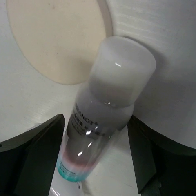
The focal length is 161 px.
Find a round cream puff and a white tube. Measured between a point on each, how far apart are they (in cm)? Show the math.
Round cream puff: pixel (55, 36), depth ≈ 12.0 cm
White tube: pixel (110, 94), depth ≈ 10.1 cm
Difference across the image ≈ 6.0 cm
Depth difference = 12.0 - 10.1 = 1.9 cm
Distance = sqrt(difference across the image^2 + depth difference^2) = sqrt(6.0^2 + 1.9^2) = 6.3 cm
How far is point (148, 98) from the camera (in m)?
0.131
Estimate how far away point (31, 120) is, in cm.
22.9
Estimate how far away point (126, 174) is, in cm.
20.5
